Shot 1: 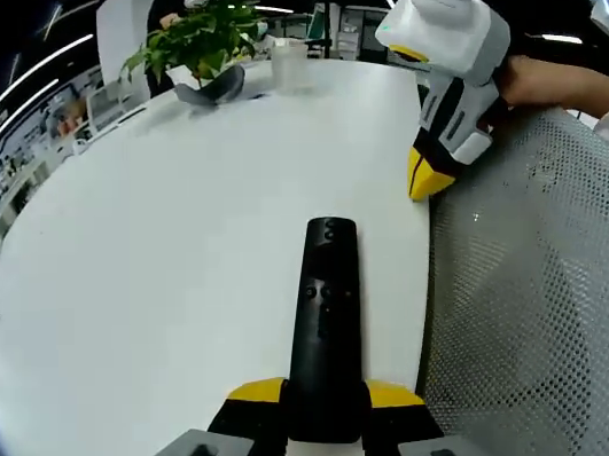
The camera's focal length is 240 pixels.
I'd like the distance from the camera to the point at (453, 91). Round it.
5 in.
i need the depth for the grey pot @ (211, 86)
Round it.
20 in.
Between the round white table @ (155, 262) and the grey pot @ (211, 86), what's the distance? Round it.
20 in.
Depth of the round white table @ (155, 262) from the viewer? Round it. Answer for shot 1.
7 in.
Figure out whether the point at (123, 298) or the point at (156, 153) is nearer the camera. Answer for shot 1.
The point at (123, 298).
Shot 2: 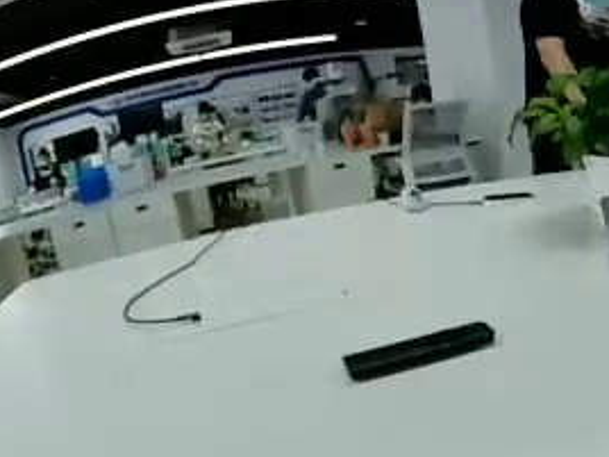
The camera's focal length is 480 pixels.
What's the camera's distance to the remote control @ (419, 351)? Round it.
17 in.
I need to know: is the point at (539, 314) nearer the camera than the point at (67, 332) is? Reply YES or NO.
YES.
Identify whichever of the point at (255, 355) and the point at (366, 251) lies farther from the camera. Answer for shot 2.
The point at (366, 251).
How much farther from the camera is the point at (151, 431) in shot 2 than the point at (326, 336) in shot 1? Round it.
11 in.
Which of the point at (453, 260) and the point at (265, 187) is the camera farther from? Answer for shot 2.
The point at (265, 187).
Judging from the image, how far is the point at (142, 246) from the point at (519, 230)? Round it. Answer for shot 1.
12 in.
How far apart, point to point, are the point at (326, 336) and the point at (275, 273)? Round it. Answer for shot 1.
3 in.
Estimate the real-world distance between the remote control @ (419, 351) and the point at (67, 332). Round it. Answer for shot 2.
21 in.
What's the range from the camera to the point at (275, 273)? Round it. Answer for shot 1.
7 in.
